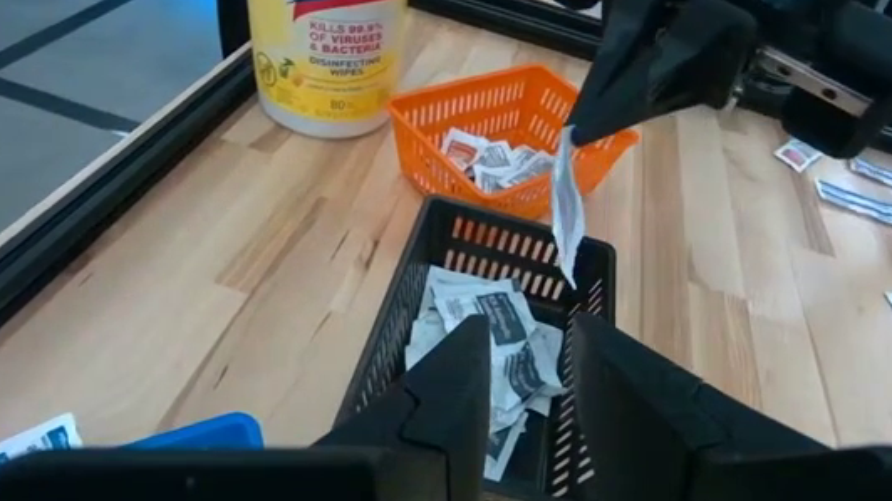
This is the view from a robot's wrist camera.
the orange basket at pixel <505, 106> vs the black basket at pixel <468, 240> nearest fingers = The black basket
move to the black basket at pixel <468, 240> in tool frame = Left by 2.1 cm / down by 5.2 cm / forward by 21.3 cm
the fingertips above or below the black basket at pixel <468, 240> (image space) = Below
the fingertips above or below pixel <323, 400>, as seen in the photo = Above
